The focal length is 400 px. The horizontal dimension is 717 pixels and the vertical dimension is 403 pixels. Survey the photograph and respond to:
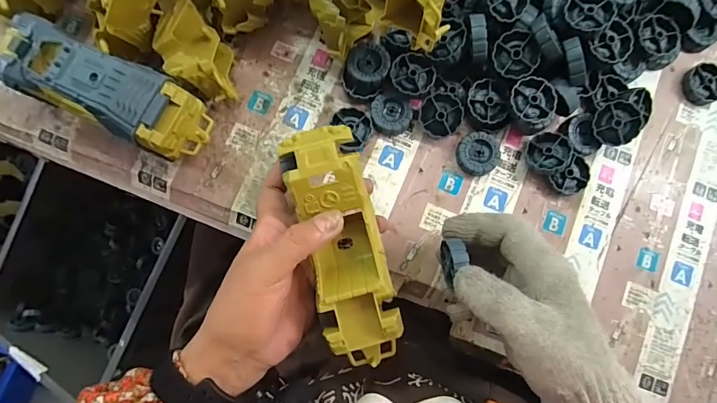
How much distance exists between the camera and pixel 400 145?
368 mm

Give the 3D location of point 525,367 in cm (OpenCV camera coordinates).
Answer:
(10.8, 10.7, 24.3)

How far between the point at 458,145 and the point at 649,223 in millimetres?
196

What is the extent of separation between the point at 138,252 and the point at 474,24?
860 millimetres

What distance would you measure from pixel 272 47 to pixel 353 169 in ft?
0.609

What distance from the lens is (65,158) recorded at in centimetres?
39.3

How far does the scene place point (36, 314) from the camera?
88.3 centimetres

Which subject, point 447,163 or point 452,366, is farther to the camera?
point 452,366

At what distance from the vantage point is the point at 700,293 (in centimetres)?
33.7

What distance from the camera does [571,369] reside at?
23.2 cm

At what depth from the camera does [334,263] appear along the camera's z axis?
30.6 centimetres

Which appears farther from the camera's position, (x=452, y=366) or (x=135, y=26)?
(x=452, y=366)

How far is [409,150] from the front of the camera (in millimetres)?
366

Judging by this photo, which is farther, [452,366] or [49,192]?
[49,192]

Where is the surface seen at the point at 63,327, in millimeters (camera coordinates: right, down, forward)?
(-623, 271, 903)

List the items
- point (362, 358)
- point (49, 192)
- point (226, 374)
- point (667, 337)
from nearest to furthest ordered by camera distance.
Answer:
point (226, 374)
point (362, 358)
point (667, 337)
point (49, 192)

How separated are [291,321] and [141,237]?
2.476ft

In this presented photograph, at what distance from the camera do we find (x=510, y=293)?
0.812ft

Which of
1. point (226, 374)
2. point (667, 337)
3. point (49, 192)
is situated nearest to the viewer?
point (226, 374)

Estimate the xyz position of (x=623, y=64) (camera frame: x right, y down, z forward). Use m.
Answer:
(0.256, -0.131, 0.363)

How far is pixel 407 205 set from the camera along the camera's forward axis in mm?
359

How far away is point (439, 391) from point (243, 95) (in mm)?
308

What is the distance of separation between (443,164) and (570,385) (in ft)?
0.672
